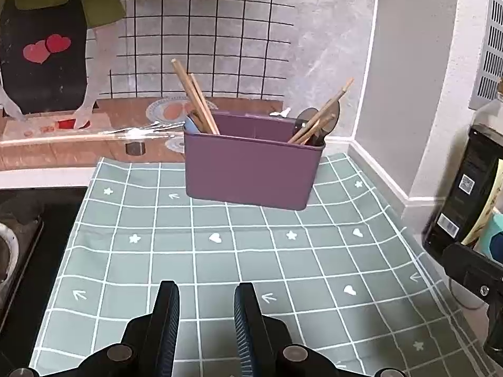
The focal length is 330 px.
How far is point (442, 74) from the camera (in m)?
0.299
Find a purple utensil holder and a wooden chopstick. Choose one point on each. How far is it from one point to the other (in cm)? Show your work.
Purple utensil holder: at (248, 165), depth ~ 42.7 cm
Wooden chopstick: at (315, 119), depth ~ 40.9 cm
Gap across the image ~ 11.0 cm
Depth gap = 42.7 - 40.9 = 1.8 cm
Total distance = sqrt(gap across the image**2 + depth gap**2) = sqrt(11.0**2 + 1.8**2) = 11.1 cm
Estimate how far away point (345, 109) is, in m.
0.525
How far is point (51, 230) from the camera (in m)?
0.395
